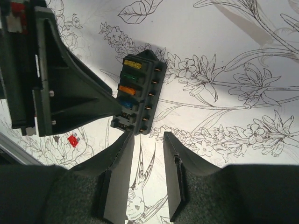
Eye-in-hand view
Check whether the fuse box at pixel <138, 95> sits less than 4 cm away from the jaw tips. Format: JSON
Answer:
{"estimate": false}
